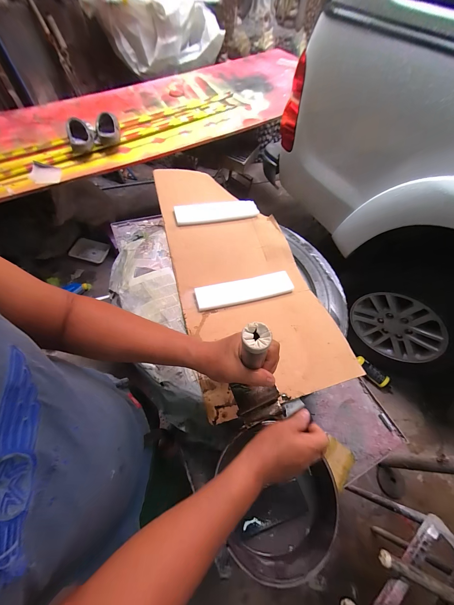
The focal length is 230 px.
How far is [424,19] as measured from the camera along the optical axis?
2.145 feet

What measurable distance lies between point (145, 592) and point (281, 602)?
1326 millimetres

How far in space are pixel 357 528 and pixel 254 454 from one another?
4.457 feet

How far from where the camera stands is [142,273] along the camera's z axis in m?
0.65

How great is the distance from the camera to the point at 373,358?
147.0cm

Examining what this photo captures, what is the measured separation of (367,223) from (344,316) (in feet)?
2.14

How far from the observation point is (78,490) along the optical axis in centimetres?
26.5

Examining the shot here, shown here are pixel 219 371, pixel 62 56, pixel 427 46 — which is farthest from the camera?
pixel 62 56

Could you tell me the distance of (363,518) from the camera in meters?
1.17

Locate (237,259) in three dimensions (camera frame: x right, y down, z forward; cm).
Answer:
(3.6, -14.3, 77.6)

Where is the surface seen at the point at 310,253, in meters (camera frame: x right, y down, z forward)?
(0.276, -0.164, 0.770)

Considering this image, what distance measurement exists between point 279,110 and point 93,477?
1.66 meters

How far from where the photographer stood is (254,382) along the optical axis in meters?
0.30

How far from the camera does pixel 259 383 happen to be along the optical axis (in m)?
0.30

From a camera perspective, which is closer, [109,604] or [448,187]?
[109,604]

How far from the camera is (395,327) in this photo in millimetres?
1309

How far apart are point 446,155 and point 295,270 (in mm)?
1179

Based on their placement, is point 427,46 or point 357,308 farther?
point 357,308

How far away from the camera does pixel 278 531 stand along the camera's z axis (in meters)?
0.45

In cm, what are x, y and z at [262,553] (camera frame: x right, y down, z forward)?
(6.7, 47.0, 43.5)

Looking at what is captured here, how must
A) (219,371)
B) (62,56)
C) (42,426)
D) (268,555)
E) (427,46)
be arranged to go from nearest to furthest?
(42,426), (219,371), (268,555), (427,46), (62,56)

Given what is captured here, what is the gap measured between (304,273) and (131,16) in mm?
2250

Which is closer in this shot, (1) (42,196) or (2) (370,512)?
(2) (370,512)
